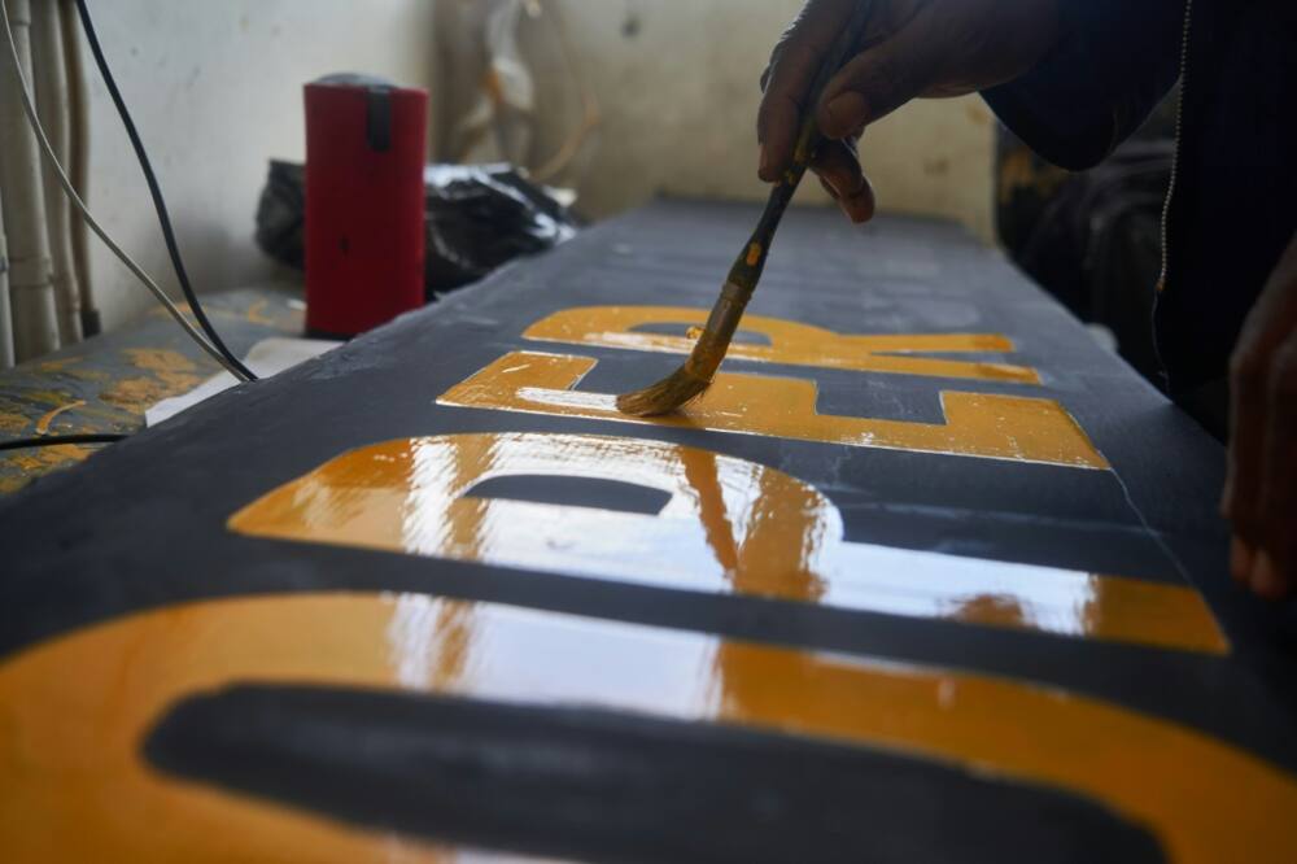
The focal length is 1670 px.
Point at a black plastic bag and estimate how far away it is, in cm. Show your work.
Pixel: (452, 221)
Edges: (257, 216), (576, 223)
Apparent size = √((576 − 257)² + (223 − 216)²) = 319 px
Physical size ≈ 26.3 cm
Distance = focal length × physical size / apparent size = 1670 × 26.3 / 319 = 137.7 cm
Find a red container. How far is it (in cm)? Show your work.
Pixel: (363, 203)
Edges: (358, 332), (366, 78)
Apparent size = √((366 − 358)² + (332 − 78)²) = 254 px
Physical size ≈ 17.6 cm
Distance = focal length × physical size / apparent size = 1670 × 17.6 / 254 = 115.7 cm
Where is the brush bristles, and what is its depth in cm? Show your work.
Pixel: (663, 395)
Edges: (619, 410), (708, 380)
Apparent size = √((708 − 619)² + (410 − 380)²) = 94 px
Physical size ≈ 4.7 cm
Distance = focal length × physical size / apparent size = 1670 × 4.7 / 94 = 83.5 cm
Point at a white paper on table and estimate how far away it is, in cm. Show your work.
Pixel: (256, 360)
Edges: (144, 417), (333, 341)
Apparent size = √((333 − 144)² + (417 − 341)²) = 204 px
Physical size ≈ 13.1 cm
Distance = focal length × physical size / apparent size = 1670 × 13.1 / 204 = 107.2 cm
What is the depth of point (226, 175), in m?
1.372
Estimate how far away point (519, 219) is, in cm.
139.0
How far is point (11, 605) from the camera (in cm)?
62.5
